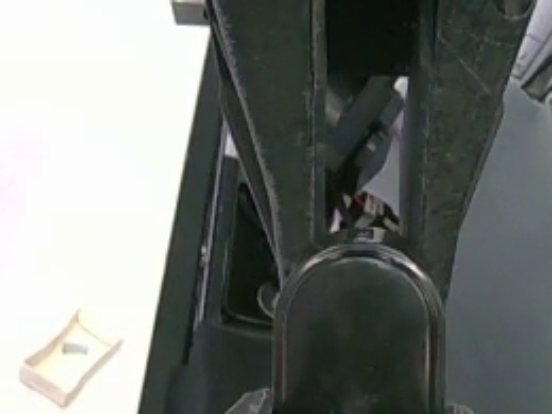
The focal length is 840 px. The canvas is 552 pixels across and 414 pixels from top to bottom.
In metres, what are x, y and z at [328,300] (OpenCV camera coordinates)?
(0.009, 0.015, 0.135)

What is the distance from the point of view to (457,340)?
22.63 inches

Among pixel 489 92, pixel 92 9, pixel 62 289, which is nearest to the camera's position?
pixel 489 92

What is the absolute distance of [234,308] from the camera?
52.5 centimetres

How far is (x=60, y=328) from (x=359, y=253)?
378mm

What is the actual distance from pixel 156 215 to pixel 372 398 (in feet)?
1.436

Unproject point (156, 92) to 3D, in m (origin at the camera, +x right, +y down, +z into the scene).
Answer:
(-0.085, -0.081, 0.639)

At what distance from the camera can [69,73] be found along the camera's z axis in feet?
2.042

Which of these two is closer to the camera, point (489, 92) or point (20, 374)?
point (489, 92)

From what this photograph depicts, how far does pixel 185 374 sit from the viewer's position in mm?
492

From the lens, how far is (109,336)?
19.20 inches

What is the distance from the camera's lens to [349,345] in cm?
13.4

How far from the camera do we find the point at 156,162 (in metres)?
0.593

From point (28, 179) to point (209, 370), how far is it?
0.167 m

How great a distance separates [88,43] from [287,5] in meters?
0.532

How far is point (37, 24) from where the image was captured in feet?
2.122

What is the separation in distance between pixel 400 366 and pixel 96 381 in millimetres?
362

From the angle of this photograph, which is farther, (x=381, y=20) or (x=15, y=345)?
(x=15, y=345)

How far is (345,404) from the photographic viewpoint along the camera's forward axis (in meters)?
0.134

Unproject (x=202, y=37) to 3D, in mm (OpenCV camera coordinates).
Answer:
(-55, -132, 700)

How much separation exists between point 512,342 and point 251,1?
49.9 centimetres

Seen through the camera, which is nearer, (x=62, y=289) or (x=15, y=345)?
(x=15, y=345)

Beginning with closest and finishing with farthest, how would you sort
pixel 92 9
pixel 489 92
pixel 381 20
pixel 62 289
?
pixel 489 92 → pixel 381 20 → pixel 62 289 → pixel 92 9
